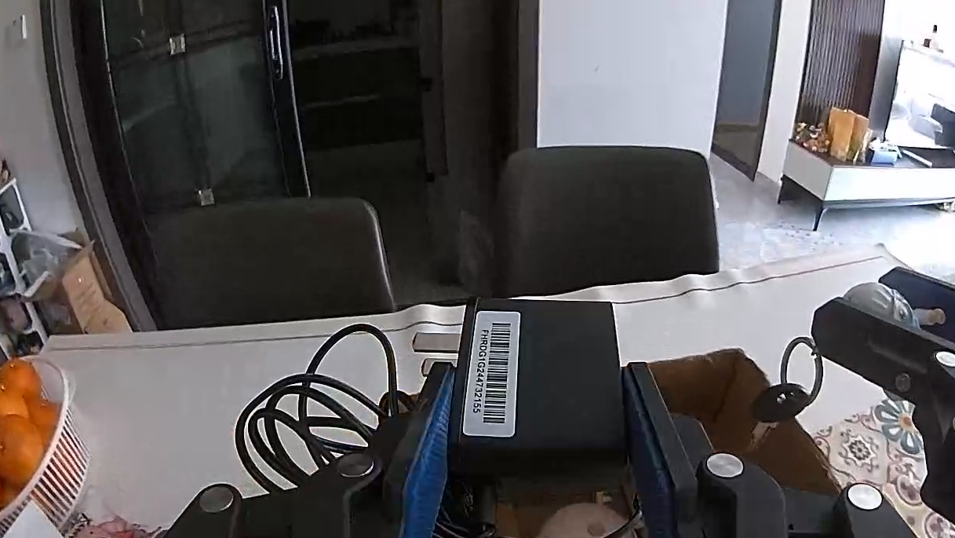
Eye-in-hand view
What's the range from the camera to the black power adapter? Answer in m. ~0.121 metres
What's the range from the camera to the open cardboard box? Answer in m. ~0.311 metres
How much jaw opening does the black power adapter require? Answer in m. ~0.041 metres
how far is the open cardboard box near (716, 379) from the black power adapter near (560, 348) in real life
Answer in m. ~0.233 metres
